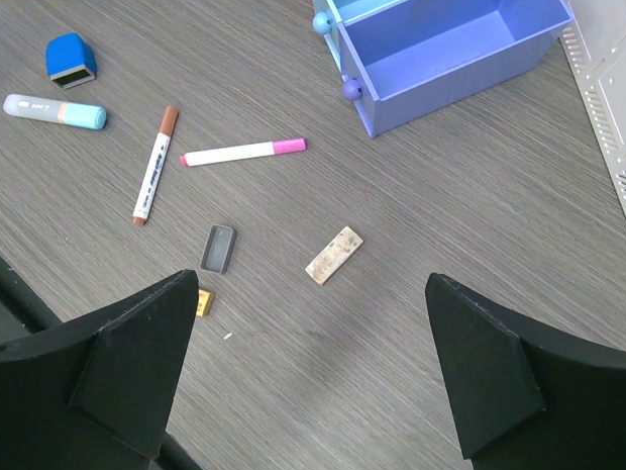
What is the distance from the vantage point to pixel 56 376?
70mm

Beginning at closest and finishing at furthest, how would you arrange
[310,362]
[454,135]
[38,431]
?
[38,431] < [310,362] < [454,135]

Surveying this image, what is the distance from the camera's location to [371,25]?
13.04 inches

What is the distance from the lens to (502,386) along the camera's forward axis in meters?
0.09

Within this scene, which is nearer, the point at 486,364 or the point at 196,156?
the point at 486,364

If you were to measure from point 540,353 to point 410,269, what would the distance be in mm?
275

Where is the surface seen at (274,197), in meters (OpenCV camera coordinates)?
(-0.037, -0.035, 0.374)

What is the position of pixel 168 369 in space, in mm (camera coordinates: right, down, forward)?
(-44, 41, 120)

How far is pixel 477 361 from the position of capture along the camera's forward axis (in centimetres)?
10.2

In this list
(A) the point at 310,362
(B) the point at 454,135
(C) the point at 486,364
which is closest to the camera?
(C) the point at 486,364

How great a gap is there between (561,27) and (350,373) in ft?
1.07

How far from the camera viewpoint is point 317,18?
0.36 metres

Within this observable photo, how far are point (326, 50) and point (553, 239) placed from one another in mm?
279

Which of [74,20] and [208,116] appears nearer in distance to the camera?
[208,116]

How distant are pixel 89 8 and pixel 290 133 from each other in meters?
0.29

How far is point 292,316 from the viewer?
1.149ft

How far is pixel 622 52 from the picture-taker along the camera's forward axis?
0.30 meters

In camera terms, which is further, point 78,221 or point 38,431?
point 78,221

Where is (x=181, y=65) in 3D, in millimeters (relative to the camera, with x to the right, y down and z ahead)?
(-139, -180, 416)

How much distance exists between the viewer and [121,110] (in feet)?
1.36

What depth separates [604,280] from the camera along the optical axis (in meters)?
0.32

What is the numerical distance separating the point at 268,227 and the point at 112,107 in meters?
0.22

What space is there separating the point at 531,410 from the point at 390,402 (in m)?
0.27
